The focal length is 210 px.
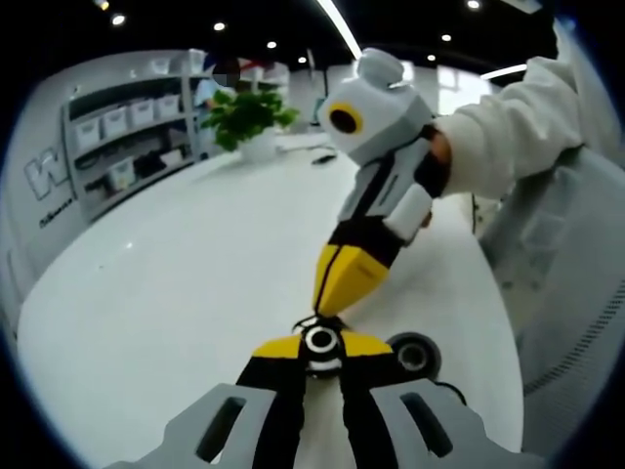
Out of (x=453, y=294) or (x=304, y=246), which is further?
(x=304, y=246)

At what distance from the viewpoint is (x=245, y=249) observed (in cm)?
24.6

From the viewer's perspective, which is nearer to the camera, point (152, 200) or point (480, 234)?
point (480, 234)

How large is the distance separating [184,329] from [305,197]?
0.287 metres

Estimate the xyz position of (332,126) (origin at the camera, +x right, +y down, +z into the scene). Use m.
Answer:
(0.012, -0.090, 0.146)

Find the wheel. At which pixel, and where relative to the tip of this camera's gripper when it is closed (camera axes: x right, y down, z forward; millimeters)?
(321, 342), offset (-1, 4, 2)

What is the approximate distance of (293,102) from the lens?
4240mm

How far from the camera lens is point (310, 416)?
0.092 metres

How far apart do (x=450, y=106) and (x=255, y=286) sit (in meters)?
5.481

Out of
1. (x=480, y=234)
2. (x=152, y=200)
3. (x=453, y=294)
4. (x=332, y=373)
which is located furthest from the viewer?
(x=152, y=200)

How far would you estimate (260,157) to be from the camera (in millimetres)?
706

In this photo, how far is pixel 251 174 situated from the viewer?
571mm

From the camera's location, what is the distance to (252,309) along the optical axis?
0.551 ft

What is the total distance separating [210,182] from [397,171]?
0.599 meters

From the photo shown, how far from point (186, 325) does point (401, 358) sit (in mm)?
176

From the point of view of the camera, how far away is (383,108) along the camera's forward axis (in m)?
0.114

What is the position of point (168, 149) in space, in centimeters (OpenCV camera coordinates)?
(-191.3, -116.5, 198.8)

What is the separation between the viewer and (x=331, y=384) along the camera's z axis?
4.33 inches
